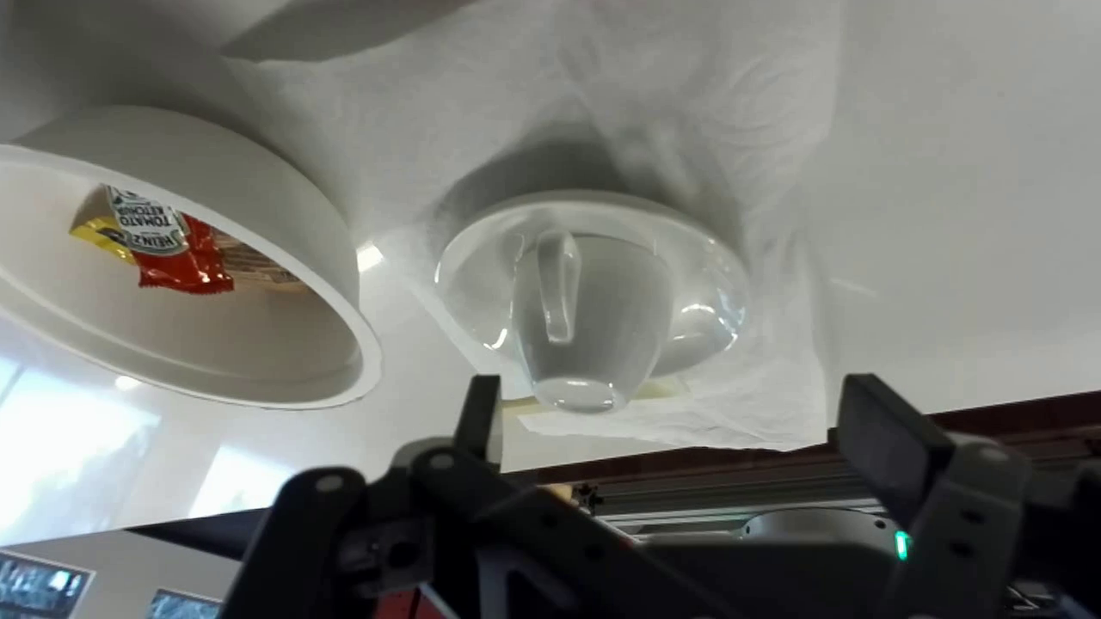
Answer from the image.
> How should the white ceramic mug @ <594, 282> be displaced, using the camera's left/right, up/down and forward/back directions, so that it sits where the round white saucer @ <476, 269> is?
left by 4.3 centimeters, up by 0.6 centimeters, forward by 1.9 centimeters
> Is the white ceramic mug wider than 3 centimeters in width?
yes
